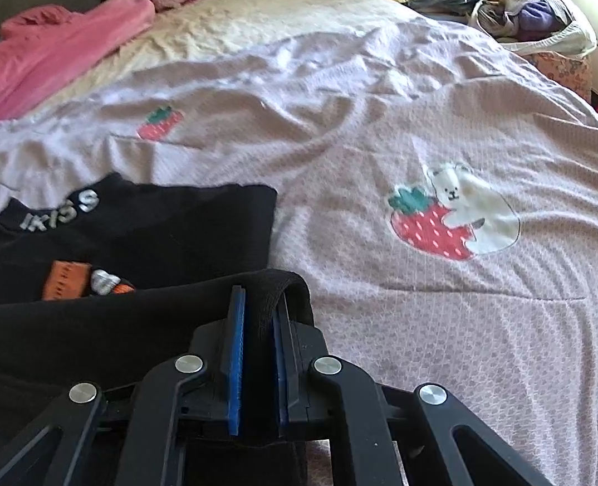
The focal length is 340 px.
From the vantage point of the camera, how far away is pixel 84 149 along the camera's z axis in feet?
1.089

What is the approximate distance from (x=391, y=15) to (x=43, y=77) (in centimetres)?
84.8

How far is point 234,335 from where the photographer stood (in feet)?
0.288

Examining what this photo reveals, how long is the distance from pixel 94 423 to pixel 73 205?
0.260m

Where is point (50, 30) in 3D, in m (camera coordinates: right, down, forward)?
(-0.728, -0.628, 0.668)

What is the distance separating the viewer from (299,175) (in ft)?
0.842

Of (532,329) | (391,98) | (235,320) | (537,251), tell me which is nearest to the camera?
(235,320)

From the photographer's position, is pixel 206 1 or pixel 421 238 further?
pixel 206 1

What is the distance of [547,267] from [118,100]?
511 mm

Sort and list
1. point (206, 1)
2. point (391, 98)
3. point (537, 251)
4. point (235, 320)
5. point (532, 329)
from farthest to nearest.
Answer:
1. point (206, 1)
2. point (391, 98)
3. point (537, 251)
4. point (532, 329)
5. point (235, 320)

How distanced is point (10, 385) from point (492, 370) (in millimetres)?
266

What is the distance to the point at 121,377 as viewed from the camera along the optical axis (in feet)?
0.477

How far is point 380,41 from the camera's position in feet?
1.344

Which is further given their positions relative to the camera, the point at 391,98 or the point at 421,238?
the point at 391,98

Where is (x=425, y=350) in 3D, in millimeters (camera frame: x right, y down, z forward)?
(64, 54, 156)

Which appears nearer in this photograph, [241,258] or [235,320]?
[235,320]

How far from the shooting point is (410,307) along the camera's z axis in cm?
17.6

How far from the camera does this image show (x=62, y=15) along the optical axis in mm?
923

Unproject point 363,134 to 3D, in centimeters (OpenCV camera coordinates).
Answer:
(5.4, -8.6, 26.2)

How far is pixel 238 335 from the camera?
88 mm

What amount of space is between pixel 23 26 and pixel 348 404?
153.0 centimetres

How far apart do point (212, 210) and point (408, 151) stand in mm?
156

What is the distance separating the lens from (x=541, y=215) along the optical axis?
0.198 metres
